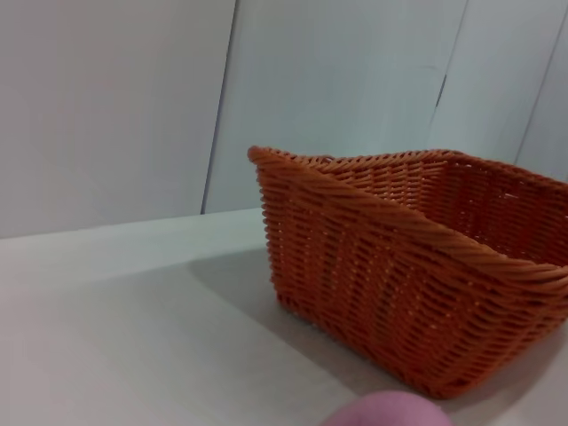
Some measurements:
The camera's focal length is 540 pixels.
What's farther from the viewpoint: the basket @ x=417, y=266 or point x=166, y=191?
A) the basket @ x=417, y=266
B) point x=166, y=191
B)

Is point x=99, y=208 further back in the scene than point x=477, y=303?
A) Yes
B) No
A)

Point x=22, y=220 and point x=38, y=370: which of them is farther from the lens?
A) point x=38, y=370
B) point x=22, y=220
B)

